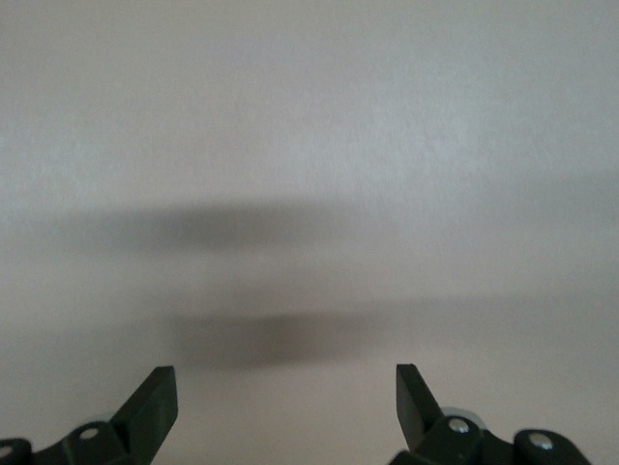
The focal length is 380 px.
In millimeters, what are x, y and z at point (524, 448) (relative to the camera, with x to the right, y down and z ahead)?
(54, 54, 94)

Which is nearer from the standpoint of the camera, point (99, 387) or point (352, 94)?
point (352, 94)

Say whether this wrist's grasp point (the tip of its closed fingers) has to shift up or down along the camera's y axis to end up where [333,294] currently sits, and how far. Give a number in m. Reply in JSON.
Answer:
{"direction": "up", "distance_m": 0.022}

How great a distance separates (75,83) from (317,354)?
0.738 ft

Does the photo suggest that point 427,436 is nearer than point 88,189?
Yes

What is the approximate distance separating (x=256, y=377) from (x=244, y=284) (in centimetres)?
6.3

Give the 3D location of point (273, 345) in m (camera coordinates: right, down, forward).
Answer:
(-0.025, 0.072, 0.244)

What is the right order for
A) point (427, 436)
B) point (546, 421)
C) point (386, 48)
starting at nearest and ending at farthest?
point (427, 436) → point (386, 48) → point (546, 421)

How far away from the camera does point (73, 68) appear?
0.734 feet

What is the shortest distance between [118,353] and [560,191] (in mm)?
301

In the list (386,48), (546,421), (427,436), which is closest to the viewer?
(427,436)

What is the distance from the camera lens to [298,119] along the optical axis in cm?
22.6

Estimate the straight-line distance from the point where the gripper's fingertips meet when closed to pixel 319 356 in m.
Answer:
0.084

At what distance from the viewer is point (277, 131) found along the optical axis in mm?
227

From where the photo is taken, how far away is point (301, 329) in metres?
0.242

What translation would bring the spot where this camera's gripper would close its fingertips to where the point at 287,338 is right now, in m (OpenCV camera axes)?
(-0.005, 0.008, 0.079)

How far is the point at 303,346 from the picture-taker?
243 millimetres

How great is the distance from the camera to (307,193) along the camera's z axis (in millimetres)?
231

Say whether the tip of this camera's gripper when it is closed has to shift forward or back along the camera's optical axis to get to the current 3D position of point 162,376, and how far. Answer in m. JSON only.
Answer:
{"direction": "back", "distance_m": 0.027}

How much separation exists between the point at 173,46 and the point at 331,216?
0.454 ft

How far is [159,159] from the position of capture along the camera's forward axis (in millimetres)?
230

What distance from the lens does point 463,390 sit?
0.246 m

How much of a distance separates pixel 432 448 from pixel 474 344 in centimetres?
16.7

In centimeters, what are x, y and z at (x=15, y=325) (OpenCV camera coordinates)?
(-19.5, 6.0, 24.4)

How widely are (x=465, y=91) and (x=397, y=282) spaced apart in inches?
4.83

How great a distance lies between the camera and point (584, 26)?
0.217 m
